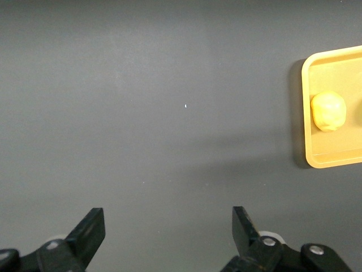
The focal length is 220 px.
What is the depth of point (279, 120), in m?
0.525
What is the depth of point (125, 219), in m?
0.578
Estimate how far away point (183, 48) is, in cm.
49.2
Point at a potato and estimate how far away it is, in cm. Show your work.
Location: (328, 111)
Edge pixels: (326, 91), (332, 131)
Apparent span = sqrt((332 - 326)^2 + (131 - 91)^2) = 40 px
Real span ≈ 8.9 cm
Depth = focal length * real span / apparent span = 220 * 8.9 / 40 = 49.0 cm
